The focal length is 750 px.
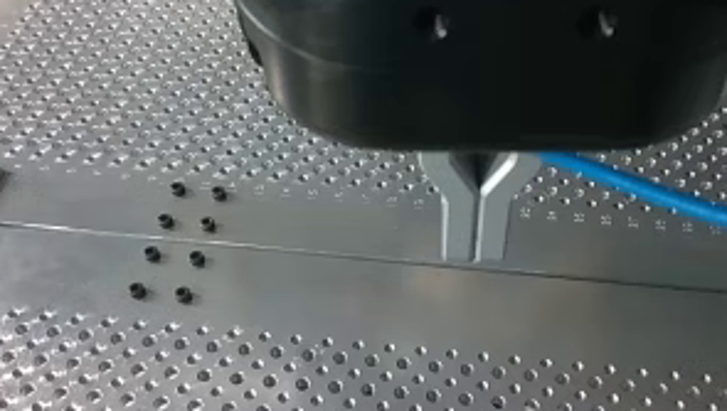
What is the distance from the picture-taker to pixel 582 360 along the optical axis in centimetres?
46.9

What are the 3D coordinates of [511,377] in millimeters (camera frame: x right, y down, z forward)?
(92, 108, 461)

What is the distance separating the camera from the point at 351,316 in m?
0.492

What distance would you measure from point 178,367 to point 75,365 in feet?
0.209

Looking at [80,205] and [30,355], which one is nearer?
[30,355]

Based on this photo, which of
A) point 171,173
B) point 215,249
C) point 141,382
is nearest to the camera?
point 141,382

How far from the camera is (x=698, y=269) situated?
51.5 cm

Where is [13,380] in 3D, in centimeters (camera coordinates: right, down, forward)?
(-20.8, 10.4, 46.5)

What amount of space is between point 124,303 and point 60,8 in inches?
13.61

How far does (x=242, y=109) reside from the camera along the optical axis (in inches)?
24.53

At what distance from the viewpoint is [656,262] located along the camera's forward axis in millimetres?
518

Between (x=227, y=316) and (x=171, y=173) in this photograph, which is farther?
(x=171, y=173)

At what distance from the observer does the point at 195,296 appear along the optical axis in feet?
1.652

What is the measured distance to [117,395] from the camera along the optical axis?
45.8 centimetres

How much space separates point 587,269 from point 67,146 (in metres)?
0.402

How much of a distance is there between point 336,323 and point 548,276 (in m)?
0.151

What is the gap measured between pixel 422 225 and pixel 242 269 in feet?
0.428

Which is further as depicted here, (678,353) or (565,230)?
(565,230)

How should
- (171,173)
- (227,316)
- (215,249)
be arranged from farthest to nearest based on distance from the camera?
(171,173) > (215,249) > (227,316)

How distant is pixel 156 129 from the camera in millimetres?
609

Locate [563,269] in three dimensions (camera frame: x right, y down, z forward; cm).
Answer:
(13.9, 4.5, 51.5)

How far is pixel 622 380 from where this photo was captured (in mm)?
460

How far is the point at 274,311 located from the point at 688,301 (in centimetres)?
27.9
